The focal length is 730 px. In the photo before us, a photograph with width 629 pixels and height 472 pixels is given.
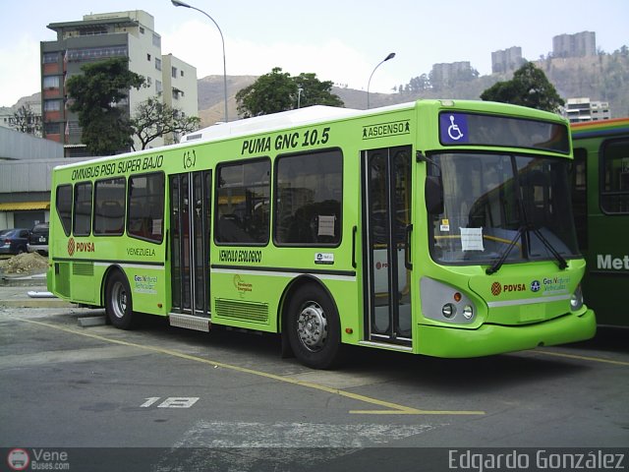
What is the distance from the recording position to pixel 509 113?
26.5ft

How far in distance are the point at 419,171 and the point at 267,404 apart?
283cm

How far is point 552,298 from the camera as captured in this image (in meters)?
8.01

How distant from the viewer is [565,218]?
8.52 metres

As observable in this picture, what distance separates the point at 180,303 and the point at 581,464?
7.53 metres

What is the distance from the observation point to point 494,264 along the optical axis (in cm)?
752

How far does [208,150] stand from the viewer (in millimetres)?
10906

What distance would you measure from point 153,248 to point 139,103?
219 ft

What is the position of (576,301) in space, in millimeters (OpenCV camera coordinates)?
(3022, 754, 8406)

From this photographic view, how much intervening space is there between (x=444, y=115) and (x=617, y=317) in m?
4.00

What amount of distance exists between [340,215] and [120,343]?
5027 mm

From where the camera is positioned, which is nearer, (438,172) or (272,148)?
(438,172)

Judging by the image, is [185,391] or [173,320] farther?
[173,320]

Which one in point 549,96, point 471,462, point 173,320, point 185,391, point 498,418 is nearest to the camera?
point 471,462

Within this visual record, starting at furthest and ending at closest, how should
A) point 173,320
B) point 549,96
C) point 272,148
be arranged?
point 549,96 → point 173,320 → point 272,148

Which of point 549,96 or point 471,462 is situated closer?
point 471,462

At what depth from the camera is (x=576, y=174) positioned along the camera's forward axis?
9969 millimetres

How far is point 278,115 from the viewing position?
1055 centimetres

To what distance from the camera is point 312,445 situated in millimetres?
5781

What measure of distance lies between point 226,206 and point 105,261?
4014 mm

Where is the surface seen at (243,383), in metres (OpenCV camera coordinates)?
(-0.81, 1.69, 8.33)

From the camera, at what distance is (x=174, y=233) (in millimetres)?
11625

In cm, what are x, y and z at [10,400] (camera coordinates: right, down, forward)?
(-318, 172, 761)
